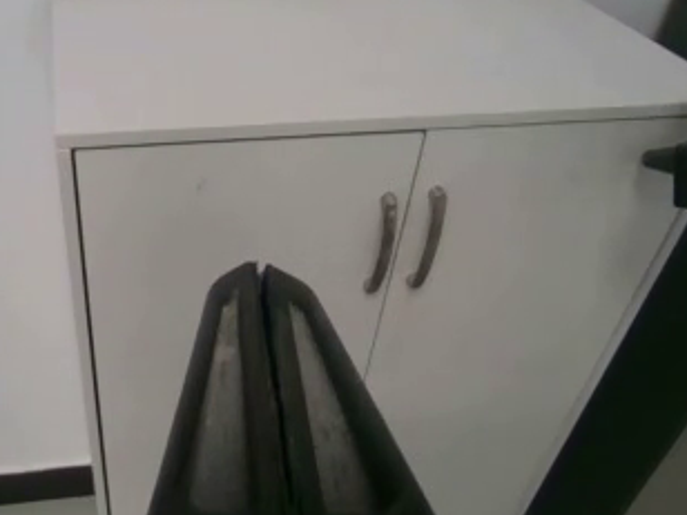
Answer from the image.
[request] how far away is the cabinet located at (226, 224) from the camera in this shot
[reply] Approximately 589 millimeters
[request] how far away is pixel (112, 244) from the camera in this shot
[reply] Approximately 559 millimeters
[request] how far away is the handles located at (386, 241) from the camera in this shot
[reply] Approximately 651 millimeters
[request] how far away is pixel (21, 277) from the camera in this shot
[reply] Approximately 924 millimeters
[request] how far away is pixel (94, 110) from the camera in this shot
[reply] Approximately 533 millimeters
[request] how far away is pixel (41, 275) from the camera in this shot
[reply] Approximately 933 millimeters
